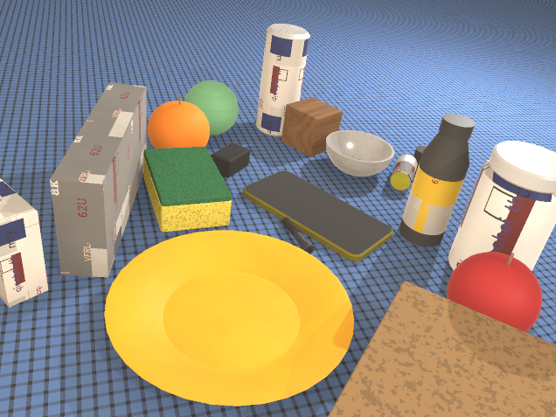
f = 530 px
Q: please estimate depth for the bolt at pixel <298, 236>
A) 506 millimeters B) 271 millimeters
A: A
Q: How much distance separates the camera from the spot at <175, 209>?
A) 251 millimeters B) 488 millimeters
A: B
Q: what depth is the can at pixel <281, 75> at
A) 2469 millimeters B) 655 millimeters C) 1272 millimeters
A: B
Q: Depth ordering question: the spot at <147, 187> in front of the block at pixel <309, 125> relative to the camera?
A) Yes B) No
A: A
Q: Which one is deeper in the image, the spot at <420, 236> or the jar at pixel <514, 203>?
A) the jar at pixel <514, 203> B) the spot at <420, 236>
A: B
